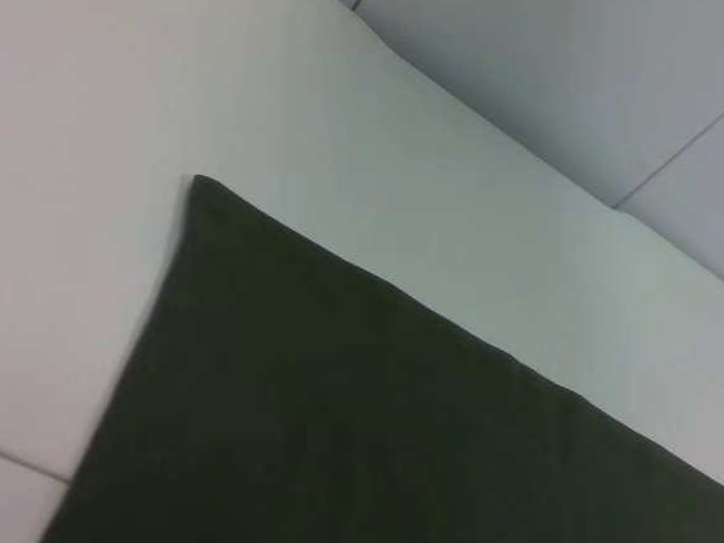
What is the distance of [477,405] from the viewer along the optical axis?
1.495ft

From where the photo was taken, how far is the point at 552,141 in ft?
2.671

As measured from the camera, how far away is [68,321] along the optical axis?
32.6cm

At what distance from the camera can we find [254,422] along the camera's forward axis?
0.346 m

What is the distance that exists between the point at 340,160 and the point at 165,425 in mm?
281

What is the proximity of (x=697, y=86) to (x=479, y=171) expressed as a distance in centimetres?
26.0

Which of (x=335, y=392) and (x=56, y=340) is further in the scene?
(x=335, y=392)

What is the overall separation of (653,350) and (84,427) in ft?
1.690

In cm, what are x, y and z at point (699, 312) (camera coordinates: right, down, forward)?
(35.3, 4.3, 79.9)

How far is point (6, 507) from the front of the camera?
264mm

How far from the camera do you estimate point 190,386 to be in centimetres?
33.9

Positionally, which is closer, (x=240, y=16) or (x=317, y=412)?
(x=317, y=412)

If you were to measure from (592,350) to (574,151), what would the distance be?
0.299 m

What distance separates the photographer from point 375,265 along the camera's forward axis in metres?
0.490

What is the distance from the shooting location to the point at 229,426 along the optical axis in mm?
337

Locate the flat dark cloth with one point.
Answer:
[353,448]

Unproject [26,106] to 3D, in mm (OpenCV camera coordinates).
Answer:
(-171, -84, 394)

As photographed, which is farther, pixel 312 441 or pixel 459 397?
pixel 459 397
